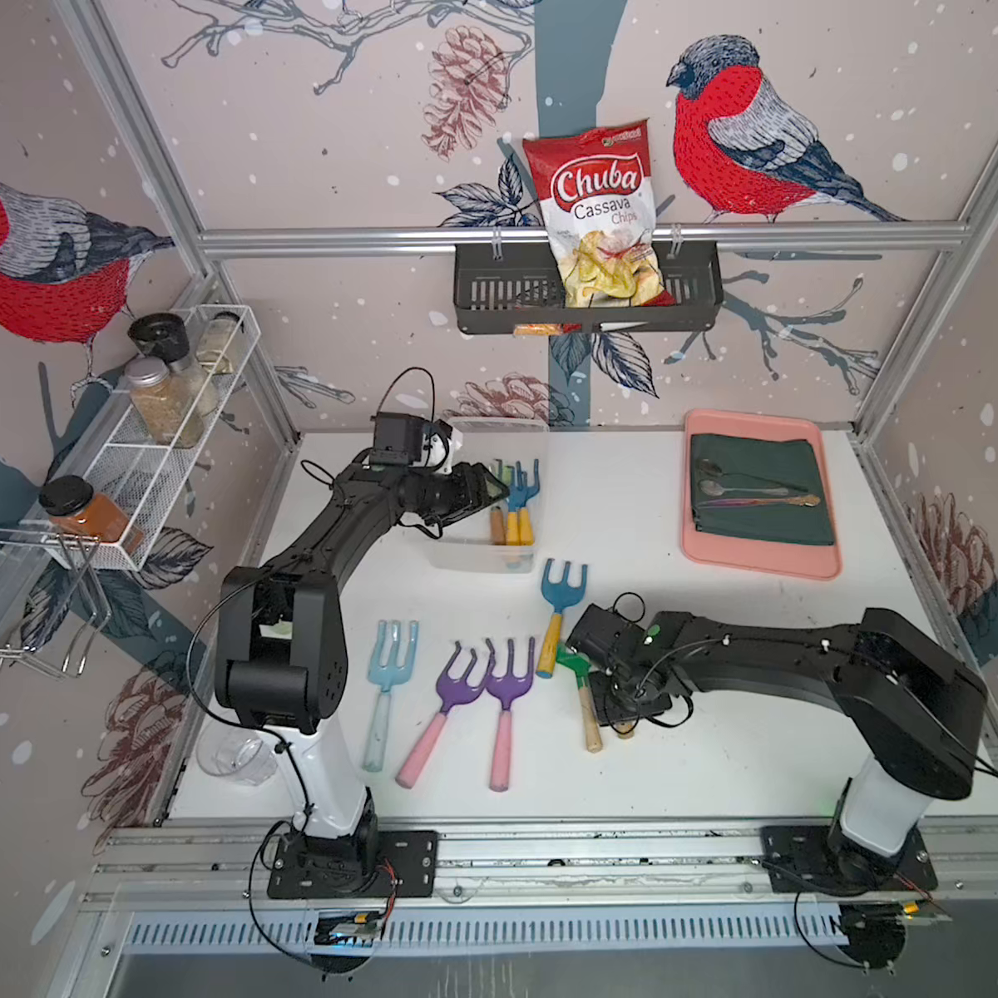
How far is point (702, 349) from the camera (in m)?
1.169
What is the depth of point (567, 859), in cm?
76.2
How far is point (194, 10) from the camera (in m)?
0.739
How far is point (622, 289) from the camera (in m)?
0.883
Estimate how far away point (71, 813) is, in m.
0.731
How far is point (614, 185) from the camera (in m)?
0.841
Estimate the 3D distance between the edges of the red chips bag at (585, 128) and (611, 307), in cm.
24.2
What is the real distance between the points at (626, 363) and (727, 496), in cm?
32.1
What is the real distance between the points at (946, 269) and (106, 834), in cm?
146.4
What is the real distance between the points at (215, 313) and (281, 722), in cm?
66.4
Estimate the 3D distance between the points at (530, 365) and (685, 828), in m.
0.810
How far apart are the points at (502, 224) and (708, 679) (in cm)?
74.6
